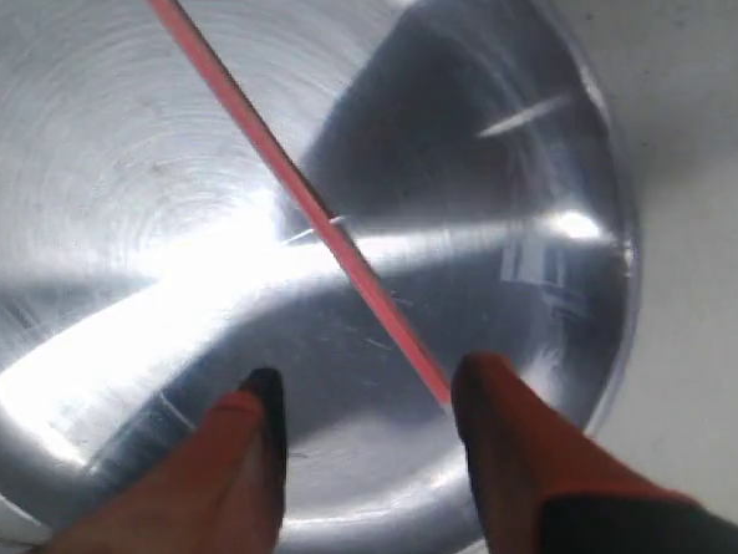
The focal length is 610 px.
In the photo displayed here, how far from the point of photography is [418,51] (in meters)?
0.168

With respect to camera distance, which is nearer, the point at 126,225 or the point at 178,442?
the point at 126,225

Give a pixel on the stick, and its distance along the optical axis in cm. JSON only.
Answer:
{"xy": [283, 174], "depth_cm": 19.0}

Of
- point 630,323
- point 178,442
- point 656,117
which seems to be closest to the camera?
point 656,117

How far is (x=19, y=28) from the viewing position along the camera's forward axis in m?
0.182

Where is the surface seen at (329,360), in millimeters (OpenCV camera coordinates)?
(-14, 29, 213)

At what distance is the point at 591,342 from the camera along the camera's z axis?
19.6 centimetres

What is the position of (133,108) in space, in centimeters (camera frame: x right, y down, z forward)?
(-7.3, -5.2, 18.8)

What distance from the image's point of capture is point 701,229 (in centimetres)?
18.2

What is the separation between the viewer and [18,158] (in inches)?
7.85

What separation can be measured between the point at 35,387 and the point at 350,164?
0.482 feet

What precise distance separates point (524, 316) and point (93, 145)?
0.147 m

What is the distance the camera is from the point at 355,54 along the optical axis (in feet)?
0.566

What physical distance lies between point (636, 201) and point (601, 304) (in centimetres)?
3.3

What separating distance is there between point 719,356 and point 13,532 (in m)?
0.265

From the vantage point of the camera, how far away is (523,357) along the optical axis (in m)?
0.202

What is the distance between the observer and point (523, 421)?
0.094 meters

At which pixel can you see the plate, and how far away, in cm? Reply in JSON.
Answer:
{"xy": [110, 143], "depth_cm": 19.3}

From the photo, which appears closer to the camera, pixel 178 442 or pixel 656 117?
pixel 656 117
